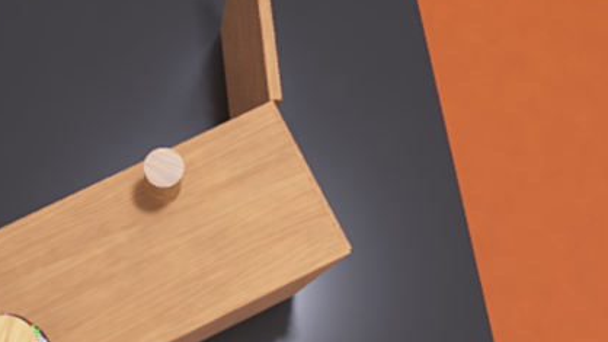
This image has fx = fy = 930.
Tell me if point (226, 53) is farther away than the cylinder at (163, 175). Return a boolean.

true

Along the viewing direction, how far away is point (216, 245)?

102.9 cm

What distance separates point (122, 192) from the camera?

102.6 cm

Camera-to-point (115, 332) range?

98.7 cm

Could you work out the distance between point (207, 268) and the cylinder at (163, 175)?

12.8 cm

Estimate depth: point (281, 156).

106.6 cm

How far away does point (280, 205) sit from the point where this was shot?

105.2 cm

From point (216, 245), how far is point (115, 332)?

14.7 cm

